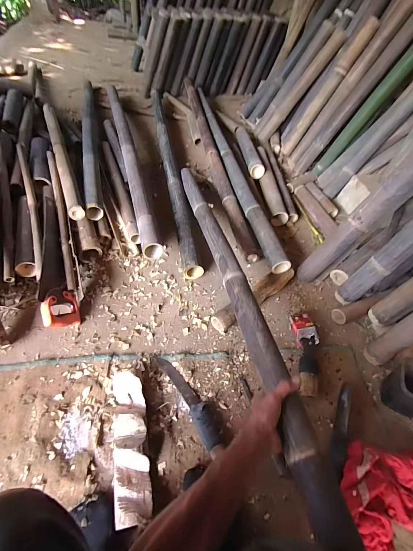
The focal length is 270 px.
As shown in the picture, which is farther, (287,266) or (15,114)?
(15,114)

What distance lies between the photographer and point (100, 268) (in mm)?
955

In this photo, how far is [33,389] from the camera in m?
0.678

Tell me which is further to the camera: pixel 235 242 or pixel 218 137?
pixel 218 137

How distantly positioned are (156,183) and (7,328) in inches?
33.09

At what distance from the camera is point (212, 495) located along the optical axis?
1.208 ft

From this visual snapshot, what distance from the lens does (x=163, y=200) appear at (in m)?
1.244

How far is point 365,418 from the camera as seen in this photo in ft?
2.332

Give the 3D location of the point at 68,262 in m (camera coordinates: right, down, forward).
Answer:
(-0.432, -0.041, 0.852)

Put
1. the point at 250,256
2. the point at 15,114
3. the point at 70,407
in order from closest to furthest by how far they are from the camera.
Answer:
1. the point at 70,407
2. the point at 250,256
3. the point at 15,114

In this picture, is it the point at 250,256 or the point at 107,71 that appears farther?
the point at 107,71

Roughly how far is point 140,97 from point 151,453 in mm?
2118

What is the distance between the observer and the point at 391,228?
107.0 centimetres

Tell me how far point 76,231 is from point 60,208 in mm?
114

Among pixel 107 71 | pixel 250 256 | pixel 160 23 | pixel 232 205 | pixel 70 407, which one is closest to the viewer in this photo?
pixel 70 407

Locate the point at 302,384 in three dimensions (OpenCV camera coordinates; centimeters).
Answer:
(25.6, 29.1, 72.9)

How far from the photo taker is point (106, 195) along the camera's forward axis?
112.4 centimetres

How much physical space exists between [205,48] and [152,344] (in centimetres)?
203.2

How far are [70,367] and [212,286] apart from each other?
492mm

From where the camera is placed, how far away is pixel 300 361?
800 millimetres

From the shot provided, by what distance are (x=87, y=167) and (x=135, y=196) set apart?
0.884ft

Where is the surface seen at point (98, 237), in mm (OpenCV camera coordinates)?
(-391, -138, 988)

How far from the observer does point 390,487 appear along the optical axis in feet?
1.980
